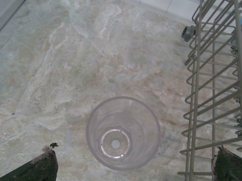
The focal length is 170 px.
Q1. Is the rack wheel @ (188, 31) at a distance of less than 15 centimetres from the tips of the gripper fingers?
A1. no

